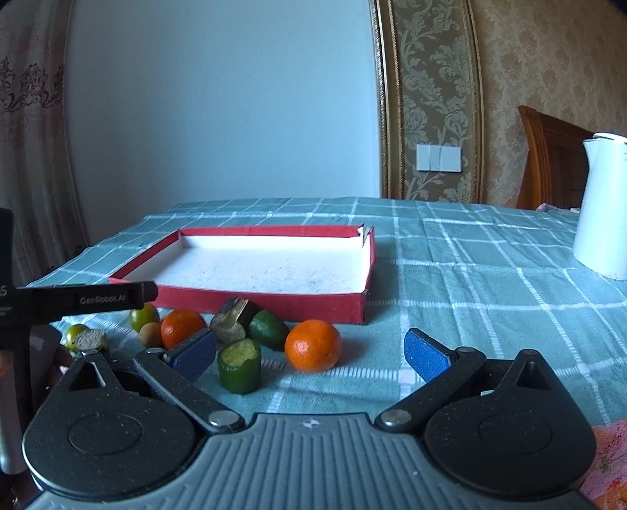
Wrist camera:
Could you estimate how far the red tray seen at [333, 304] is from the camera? Approximately 0.263 m
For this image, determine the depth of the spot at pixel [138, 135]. Approximately 0.887 m
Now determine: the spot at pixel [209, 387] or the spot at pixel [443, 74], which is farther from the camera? The spot at pixel [443, 74]
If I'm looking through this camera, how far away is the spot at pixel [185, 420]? Approximately 0.053 m
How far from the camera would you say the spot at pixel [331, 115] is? Approximately 0.888 m
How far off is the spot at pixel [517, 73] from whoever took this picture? Approximately 0.798 m
